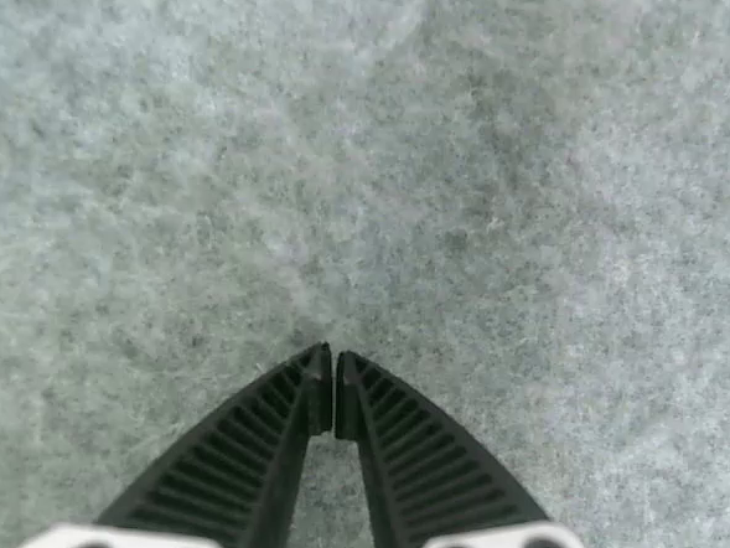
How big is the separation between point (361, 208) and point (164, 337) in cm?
5.3

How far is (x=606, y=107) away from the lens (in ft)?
0.49

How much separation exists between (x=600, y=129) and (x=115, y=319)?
128 millimetres

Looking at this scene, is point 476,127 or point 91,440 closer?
point 91,440

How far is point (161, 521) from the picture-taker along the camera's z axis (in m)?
0.08

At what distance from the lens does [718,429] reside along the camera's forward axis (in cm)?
15.7

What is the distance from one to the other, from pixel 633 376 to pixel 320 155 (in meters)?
0.10

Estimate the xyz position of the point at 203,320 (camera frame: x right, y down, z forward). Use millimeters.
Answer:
(-36, 10, 125)

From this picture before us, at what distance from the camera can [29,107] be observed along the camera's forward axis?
0.382 ft

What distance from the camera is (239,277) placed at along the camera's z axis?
12.6 cm

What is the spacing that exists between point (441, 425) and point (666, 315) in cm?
8.9

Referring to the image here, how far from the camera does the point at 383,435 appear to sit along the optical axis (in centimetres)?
10.0

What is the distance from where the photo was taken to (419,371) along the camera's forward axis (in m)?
0.14

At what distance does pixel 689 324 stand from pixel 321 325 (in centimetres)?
10.2

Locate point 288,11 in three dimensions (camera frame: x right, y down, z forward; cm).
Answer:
(-1.8, -6.1, 13.0)

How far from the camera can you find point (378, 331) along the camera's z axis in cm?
13.4

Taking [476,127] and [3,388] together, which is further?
[476,127]

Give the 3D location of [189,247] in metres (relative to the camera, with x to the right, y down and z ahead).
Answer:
(-0.039, -0.006, 0.124)

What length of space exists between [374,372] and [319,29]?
0.263 feet

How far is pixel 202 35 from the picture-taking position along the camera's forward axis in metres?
0.12
